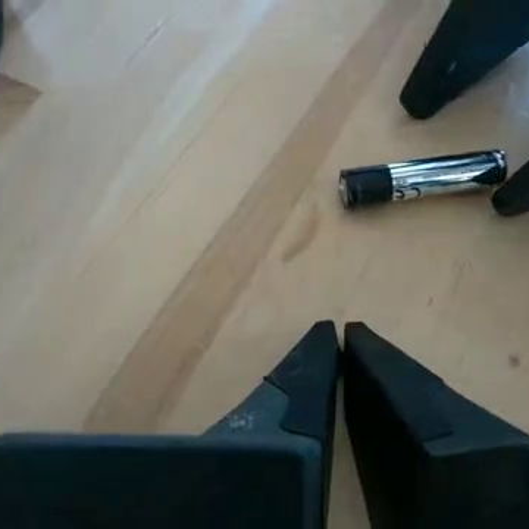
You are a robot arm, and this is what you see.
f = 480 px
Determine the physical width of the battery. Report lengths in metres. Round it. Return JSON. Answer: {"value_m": 0.01}
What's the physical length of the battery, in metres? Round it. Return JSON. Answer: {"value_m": 0.04}
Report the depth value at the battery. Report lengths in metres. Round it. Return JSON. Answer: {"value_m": 0.12}
